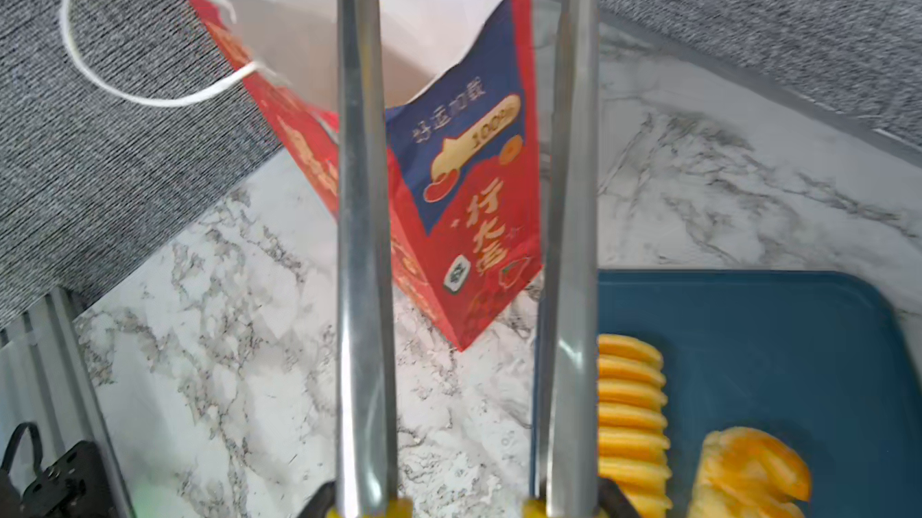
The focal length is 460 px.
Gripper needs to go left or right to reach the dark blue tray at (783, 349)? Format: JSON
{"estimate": "right"}

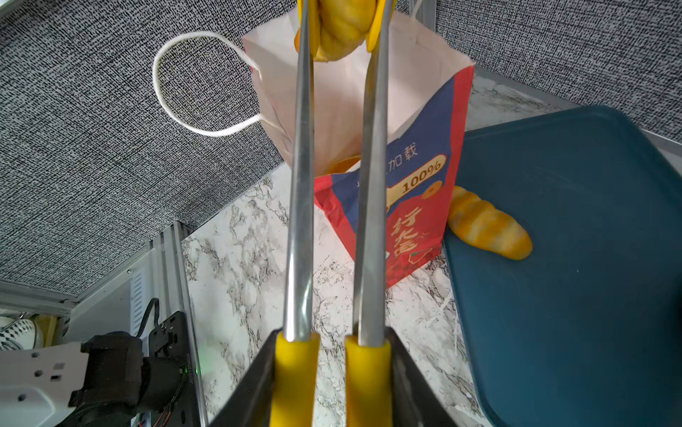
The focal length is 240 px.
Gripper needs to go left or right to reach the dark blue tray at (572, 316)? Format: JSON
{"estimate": "right"}

